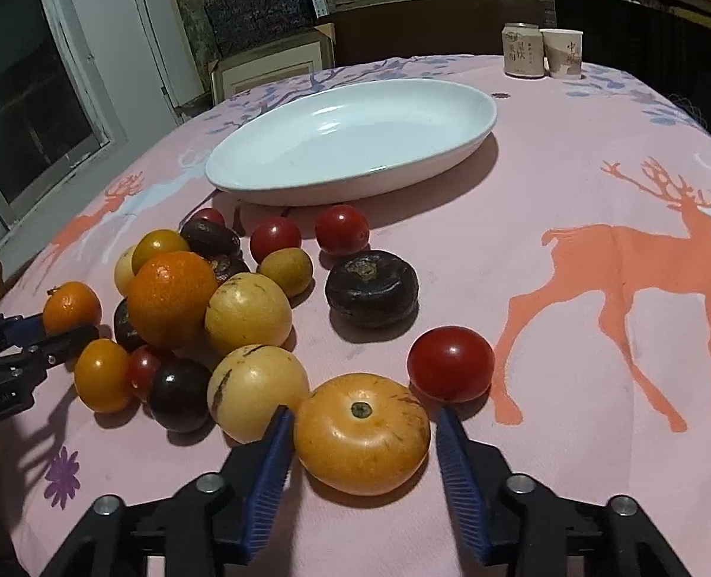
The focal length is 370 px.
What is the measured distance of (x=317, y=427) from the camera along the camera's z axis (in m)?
0.106

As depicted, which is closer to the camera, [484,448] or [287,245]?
[484,448]

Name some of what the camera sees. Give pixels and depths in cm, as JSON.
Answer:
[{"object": "red tomato", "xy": [451, 364], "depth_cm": 11.8}, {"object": "flattish orange-yellow fruit", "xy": [361, 434], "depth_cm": 10.2}, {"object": "dark purple fruit", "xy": [371, 289], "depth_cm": 15.4}]

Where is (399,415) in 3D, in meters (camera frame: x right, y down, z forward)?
(0.013, 0.039, 0.106)

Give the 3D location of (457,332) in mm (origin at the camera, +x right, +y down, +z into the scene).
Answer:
(36, 15, 125)

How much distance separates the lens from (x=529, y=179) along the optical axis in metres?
0.231

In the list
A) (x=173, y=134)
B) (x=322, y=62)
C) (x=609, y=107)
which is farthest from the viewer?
(x=322, y=62)

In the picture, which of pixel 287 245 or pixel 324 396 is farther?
pixel 287 245

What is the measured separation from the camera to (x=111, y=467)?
13.2 cm

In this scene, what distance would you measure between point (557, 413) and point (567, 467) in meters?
0.022

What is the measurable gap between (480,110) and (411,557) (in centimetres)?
32.1

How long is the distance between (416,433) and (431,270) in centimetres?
9.9

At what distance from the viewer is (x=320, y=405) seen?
111 mm

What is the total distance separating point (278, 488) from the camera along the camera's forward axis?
0.287 ft

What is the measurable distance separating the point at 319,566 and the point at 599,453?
0.104 m

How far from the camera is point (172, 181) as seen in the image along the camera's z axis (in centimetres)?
39.3

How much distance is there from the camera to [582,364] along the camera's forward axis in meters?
0.125

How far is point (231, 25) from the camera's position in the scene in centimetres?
138.6
